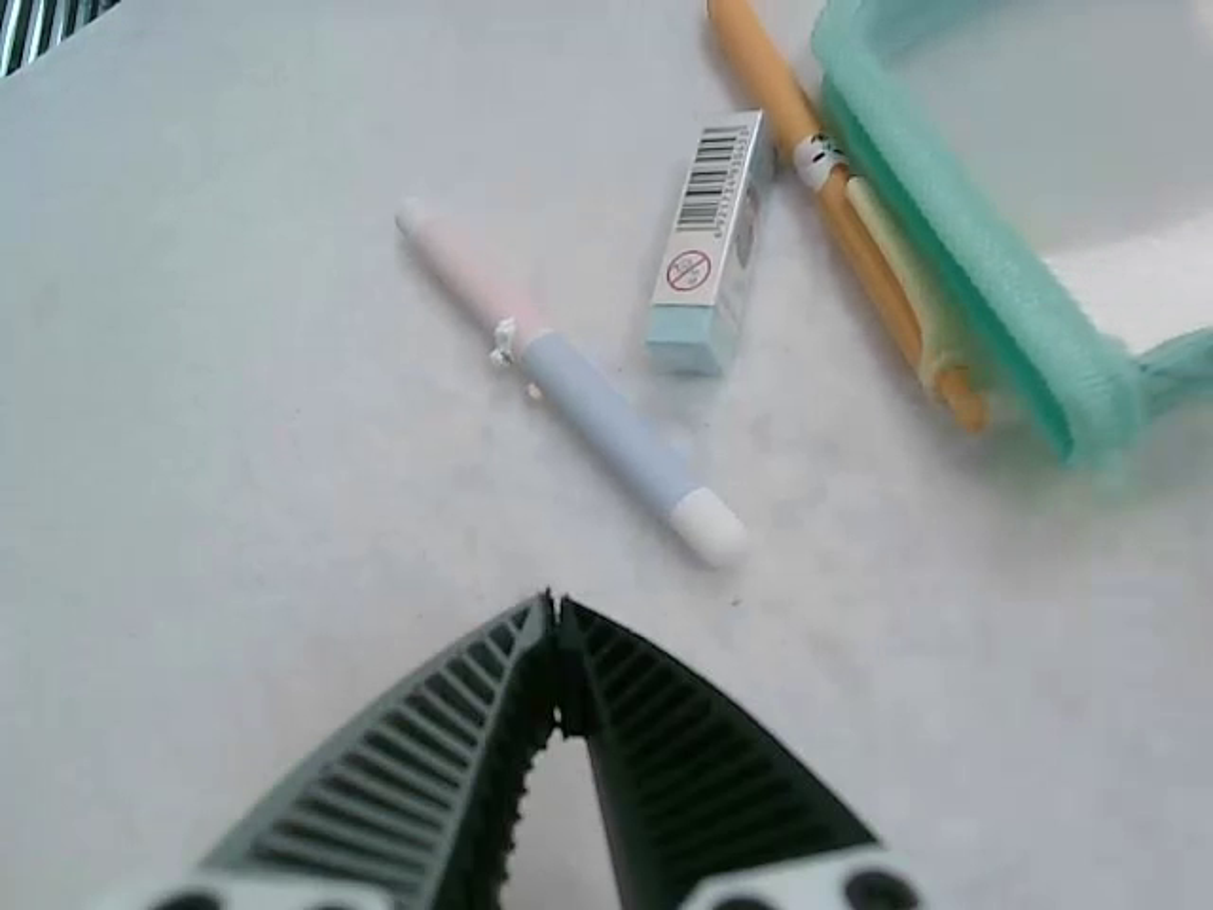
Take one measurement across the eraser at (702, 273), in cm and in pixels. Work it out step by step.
True span ~ 6.3 cm
Edges: (685, 369), (731, 115)
Span in pixels = sqrt((731 - 685)**2 + (369 - 115)**2) = 258 px
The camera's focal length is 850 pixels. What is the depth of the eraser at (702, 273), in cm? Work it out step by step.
Depth = focal length * true span / span in pixels = 850 * 6.3 / 258 = 20.8 cm
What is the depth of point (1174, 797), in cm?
13.8
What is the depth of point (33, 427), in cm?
28.0
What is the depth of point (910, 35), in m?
0.201
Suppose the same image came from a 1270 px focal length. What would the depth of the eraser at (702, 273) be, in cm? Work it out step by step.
Depth = focal length * true span / span in pixels = 1270 * 6.3 / 258 = 31.0 cm
